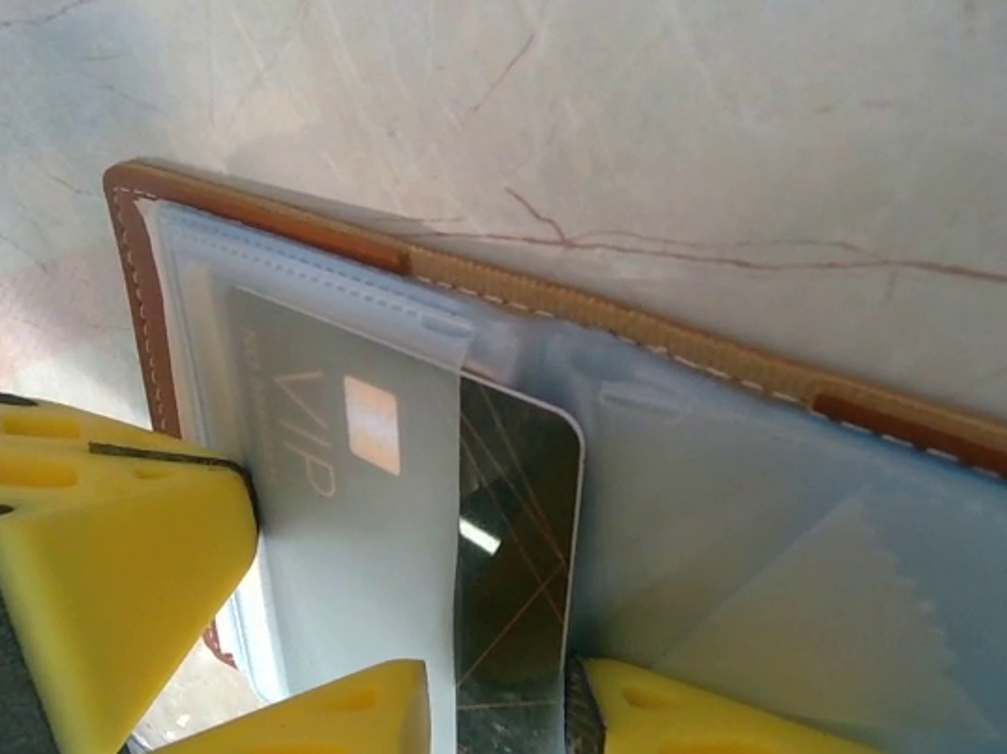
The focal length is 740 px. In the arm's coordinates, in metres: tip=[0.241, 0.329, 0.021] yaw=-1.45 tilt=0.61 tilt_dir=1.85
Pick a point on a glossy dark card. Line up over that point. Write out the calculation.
Glossy dark card: pixel (516, 529)
Going straight down, the gripper lands at: (509, 685)
Error right in the picture ≈ -0.001 m
Error up in the picture ≈ 0.023 m
Picture right, in the arm's axes = (cos(yaw), sin(yaw)) = (cos(-1.45), sin(-1.45)) = (0.121, -0.993)
Picture up, in the arm's axes = (-sin(yaw), cos(yaw)) = (0.993, 0.121)
Move = error right · picture right + error up · picture up = -0.001 · (0.121, -0.993) + 0.023 · (0.993, 0.121) = (0.023, 0.004) m
New position = tip + move = (0.241, 0.329) + (0.023, 0.004) = (0.264, 0.333) m
Distance to move = √(0.023² + 0.004²) = 0.023 m
Lined up before moving (within 0.02 m)? 0.023 ≥ 0.02, so no
